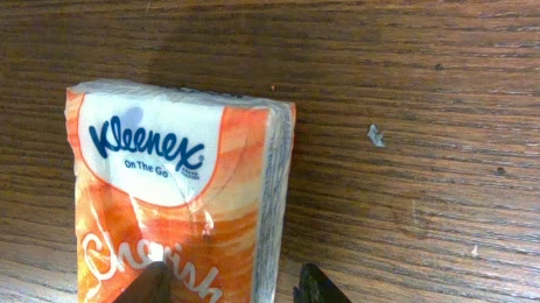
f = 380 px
The orange Kleenex tissue pack at (183, 149) within 2 cm of the fingers' ends?
No
